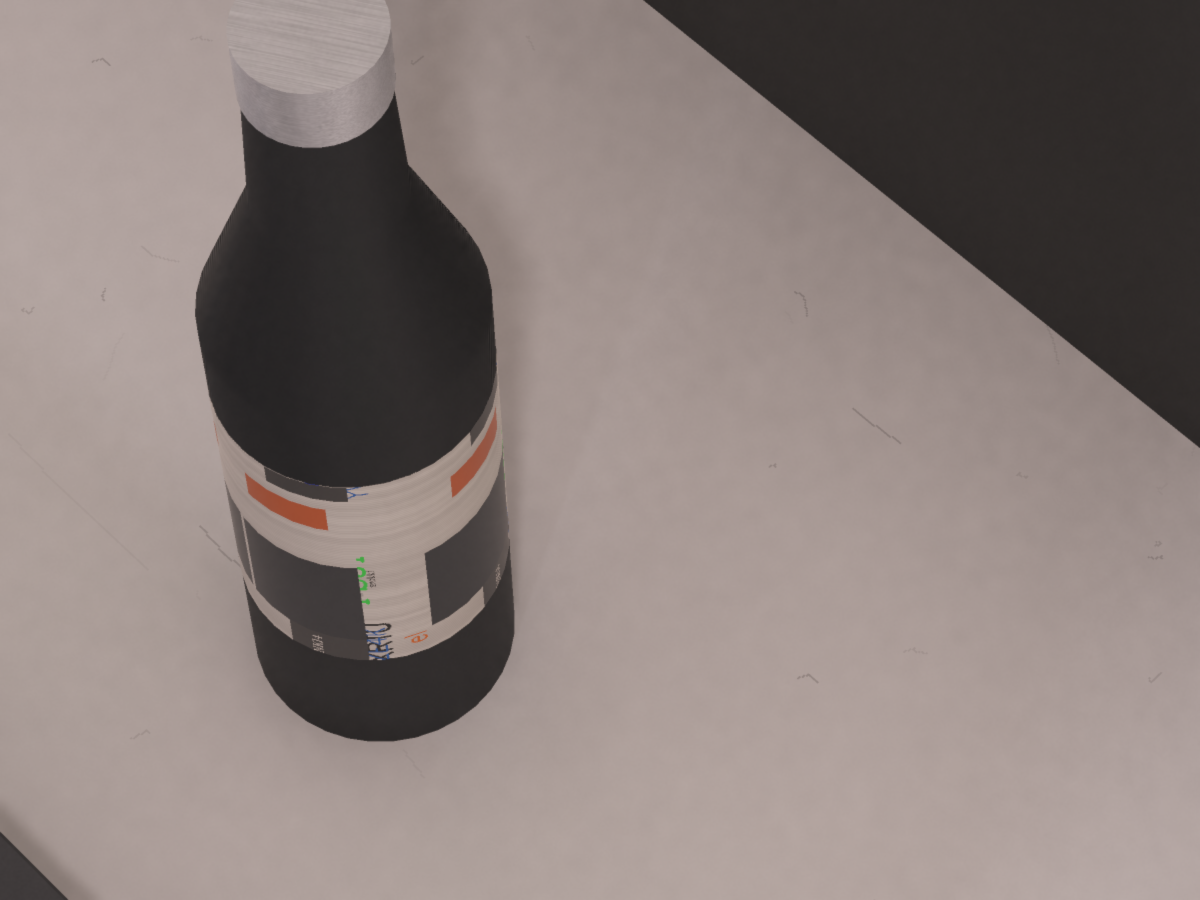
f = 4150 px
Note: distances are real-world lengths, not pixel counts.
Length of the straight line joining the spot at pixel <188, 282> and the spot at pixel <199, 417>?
3.8 cm.
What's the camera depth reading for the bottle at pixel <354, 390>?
81.5 cm.
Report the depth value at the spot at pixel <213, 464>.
97.8 cm.
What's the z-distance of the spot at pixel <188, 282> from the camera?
100.4 cm.
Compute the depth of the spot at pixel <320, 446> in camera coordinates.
82.8 cm.
